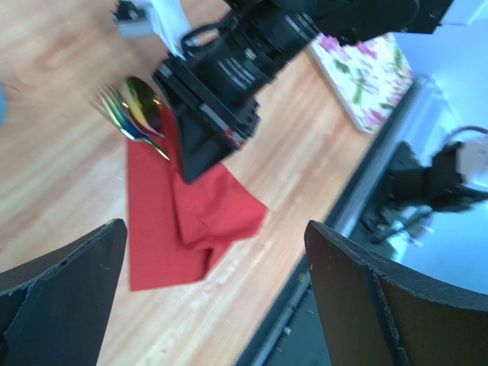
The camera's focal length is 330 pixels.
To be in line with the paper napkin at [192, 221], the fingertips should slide 2.6 centimeters left.
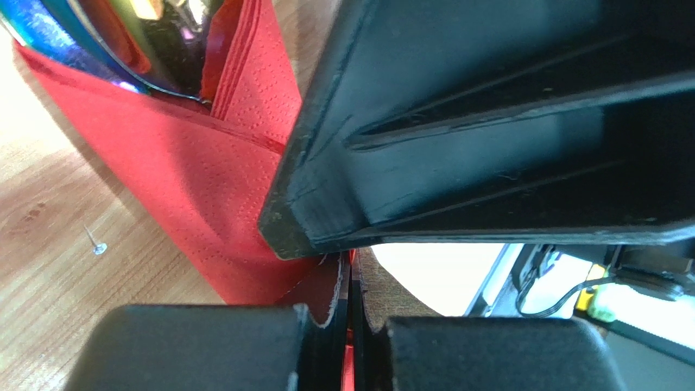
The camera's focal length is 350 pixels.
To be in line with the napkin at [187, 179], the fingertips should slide 4.1 centimeters left.
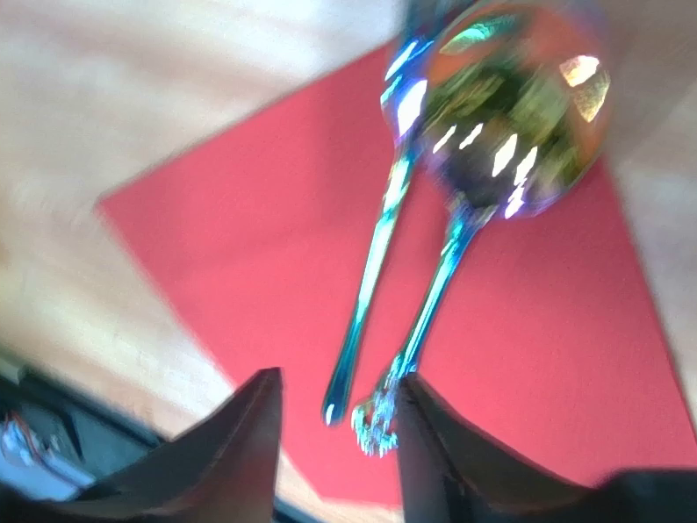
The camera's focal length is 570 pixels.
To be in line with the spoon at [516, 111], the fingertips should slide 3.7 centimeters right.
